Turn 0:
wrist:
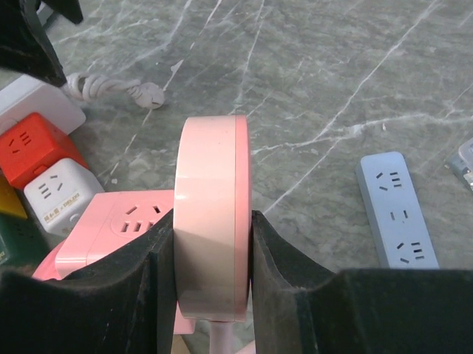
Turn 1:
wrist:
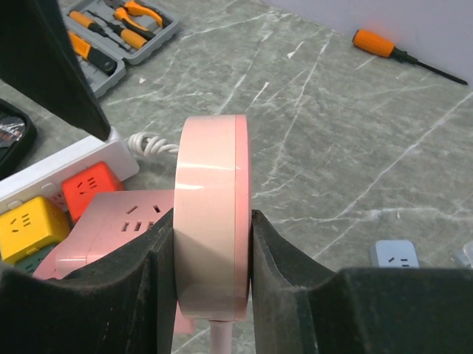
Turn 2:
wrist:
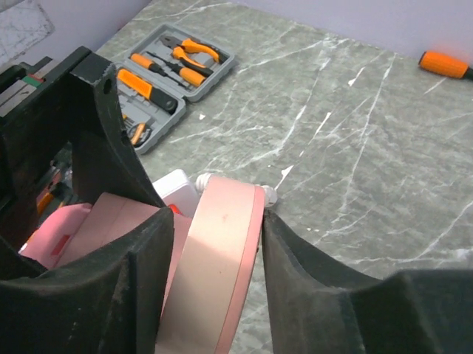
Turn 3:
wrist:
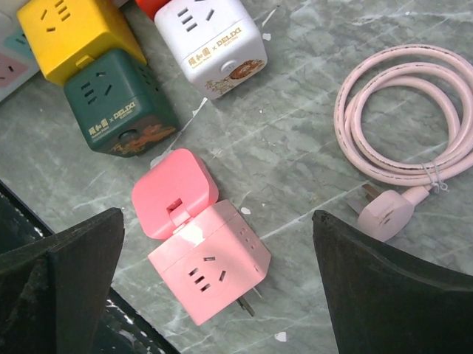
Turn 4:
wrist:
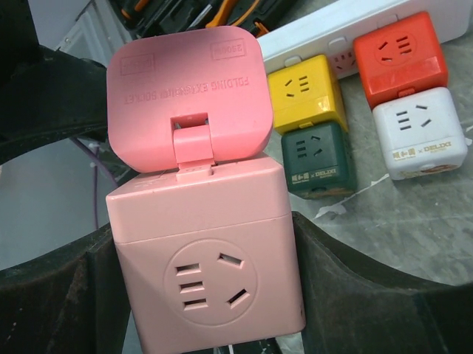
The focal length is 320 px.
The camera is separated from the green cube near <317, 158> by 28.6 centimetres.
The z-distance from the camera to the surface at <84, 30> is 58.1 centimetres.
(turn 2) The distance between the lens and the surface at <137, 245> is 9.6 centimetres.
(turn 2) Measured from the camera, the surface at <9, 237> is 15.2 centimetres away.
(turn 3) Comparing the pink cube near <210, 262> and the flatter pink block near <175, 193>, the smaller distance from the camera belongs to the pink cube.
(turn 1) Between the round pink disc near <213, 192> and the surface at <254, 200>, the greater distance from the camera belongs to the surface at <254, 200>.
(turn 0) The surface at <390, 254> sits 30.1 centimetres from the camera.
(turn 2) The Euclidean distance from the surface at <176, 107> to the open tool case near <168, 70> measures 9.5 centimetres.
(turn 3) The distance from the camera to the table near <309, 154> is 25.5 centimetres.
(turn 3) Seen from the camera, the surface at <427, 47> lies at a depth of 21.8 centimetres.
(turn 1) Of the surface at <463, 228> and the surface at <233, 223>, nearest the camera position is the surface at <233, 223>.
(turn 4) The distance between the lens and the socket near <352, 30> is 27.2 centimetres.
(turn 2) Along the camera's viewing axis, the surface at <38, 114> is 12.6 centimetres out.
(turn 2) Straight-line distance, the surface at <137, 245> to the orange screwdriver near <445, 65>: 55.5 centimetres.
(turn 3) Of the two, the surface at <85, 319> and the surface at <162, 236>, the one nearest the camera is the surface at <85, 319>.
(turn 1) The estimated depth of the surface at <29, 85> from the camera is 17.9 centimetres.
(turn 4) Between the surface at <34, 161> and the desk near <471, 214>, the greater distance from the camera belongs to the surface at <34, 161>.
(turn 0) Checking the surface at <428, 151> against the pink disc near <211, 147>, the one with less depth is the pink disc near <211, 147>.
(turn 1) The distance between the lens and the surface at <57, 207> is 40.3 centimetres.
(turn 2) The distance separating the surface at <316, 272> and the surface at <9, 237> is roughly 15.0 centimetres.
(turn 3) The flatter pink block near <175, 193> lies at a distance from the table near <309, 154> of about 11.0 centimetres.
